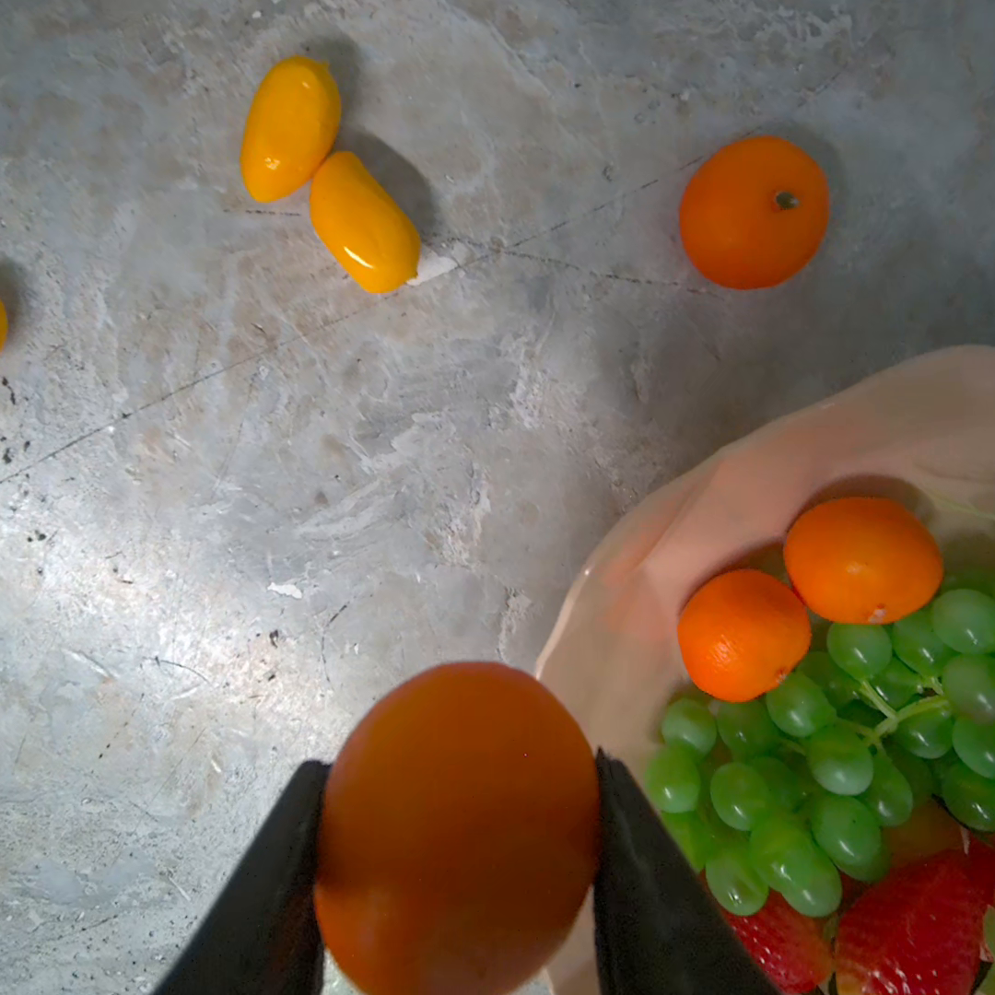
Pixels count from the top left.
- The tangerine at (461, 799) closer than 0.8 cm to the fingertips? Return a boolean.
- false
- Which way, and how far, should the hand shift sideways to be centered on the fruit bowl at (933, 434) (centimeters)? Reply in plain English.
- With respect to the gripper tips, the lateral displacement of the fruit bowl is 13.9 cm to the right.
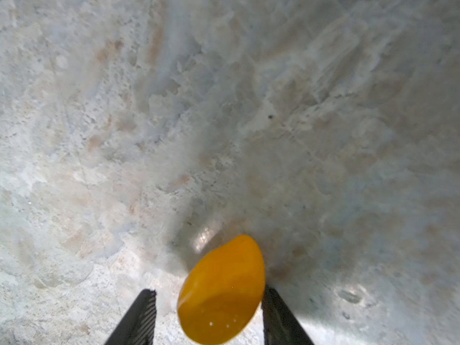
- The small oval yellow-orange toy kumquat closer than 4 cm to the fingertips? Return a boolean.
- true
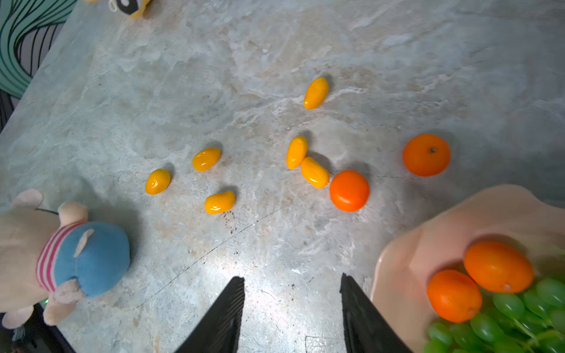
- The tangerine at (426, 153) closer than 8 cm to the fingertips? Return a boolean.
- false
